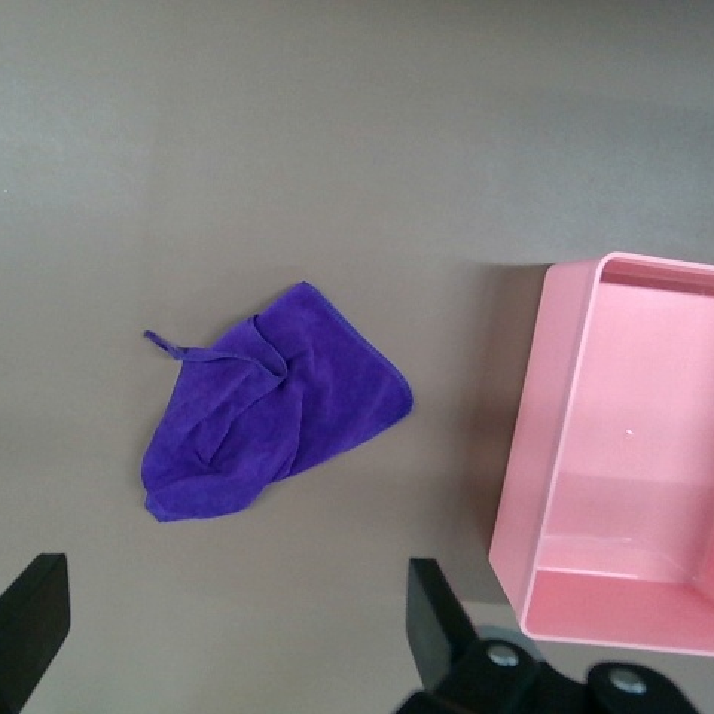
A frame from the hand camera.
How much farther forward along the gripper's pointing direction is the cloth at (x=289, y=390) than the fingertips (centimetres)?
36.4 cm.
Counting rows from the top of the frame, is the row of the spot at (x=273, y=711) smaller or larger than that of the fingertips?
Larger.
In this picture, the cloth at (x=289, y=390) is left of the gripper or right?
Right.
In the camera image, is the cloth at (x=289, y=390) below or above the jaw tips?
Above.
